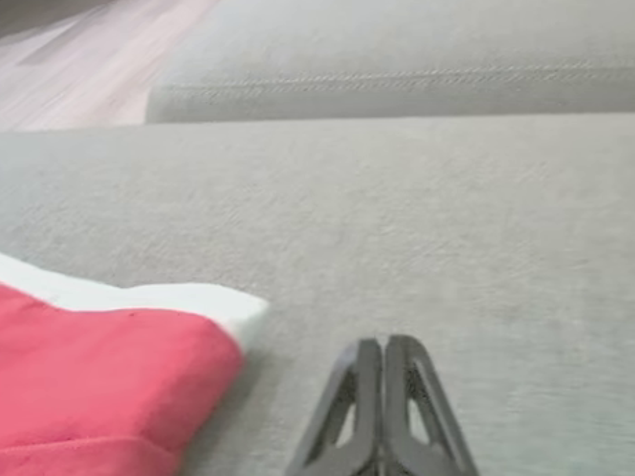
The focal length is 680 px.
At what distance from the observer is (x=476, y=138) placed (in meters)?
0.364

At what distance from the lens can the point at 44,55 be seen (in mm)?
1919

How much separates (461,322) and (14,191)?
0.292 m

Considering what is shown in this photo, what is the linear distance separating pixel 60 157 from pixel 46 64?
1.556 metres

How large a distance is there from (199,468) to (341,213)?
0.462 ft

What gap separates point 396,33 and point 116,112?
1.056 m

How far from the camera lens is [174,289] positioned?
24.5 cm

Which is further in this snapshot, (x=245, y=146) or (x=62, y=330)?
(x=245, y=146)

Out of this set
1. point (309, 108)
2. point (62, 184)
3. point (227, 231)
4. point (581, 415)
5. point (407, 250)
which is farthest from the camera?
point (309, 108)

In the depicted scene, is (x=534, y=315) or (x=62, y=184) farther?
(x=62, y=184)

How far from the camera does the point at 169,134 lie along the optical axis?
456 mm

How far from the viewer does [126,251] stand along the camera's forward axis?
1.067 feet

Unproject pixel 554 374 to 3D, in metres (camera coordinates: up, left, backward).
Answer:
(-0.044, -0.076, -0.211)

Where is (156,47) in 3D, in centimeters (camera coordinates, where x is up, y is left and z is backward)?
(47.6, 40.1, -181.1)

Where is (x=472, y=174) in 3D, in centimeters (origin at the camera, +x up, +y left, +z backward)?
(3.0, -7.5, -32.7)

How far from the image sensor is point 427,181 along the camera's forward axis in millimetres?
327

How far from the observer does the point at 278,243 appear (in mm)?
305

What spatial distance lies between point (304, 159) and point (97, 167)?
131 mm

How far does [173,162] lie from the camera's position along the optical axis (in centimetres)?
40.8

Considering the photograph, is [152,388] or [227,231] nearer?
[152,388]

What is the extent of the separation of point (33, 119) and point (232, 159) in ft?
4.339

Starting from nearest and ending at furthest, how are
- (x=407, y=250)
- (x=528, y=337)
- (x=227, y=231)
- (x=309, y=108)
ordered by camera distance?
(x=528, y=337) < (x=407, y=250) < (x=227, y=231) < (x=309, y=108)

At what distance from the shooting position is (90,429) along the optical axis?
0.190 meters
